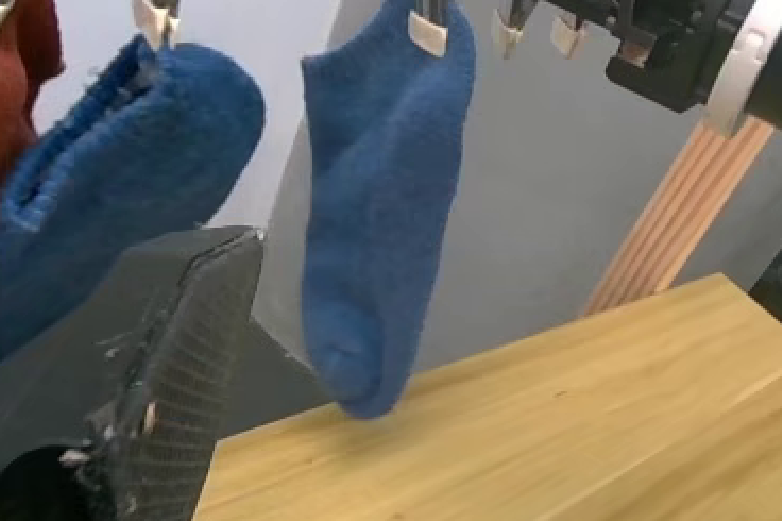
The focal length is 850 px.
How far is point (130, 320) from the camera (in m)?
0.073
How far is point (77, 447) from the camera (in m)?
0.061
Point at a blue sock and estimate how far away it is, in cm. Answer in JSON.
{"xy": [385, 103], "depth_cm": 31.0}
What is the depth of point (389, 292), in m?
0.367
